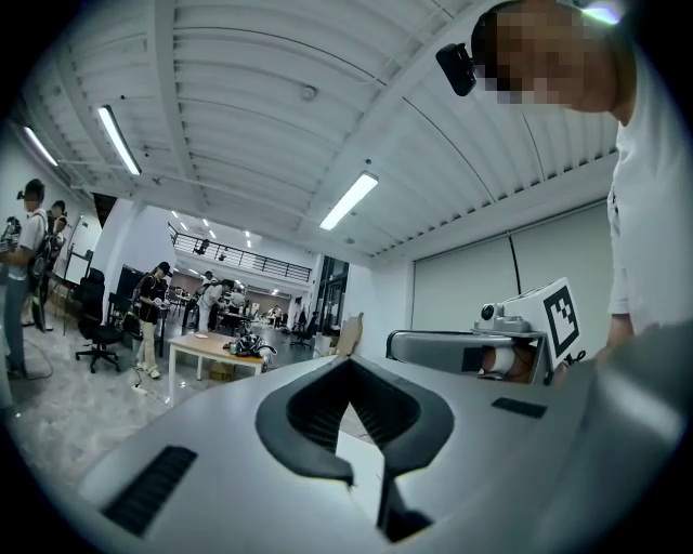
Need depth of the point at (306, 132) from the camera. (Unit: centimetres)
131.0 cm

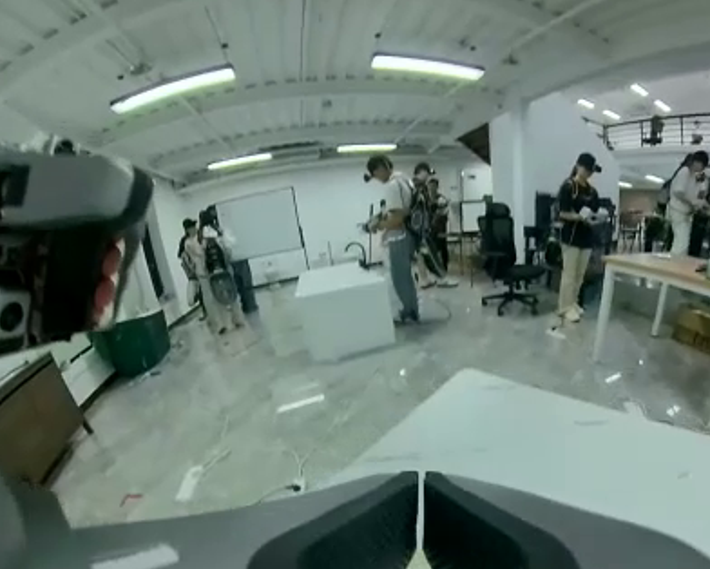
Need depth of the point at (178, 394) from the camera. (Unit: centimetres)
241.9 cm

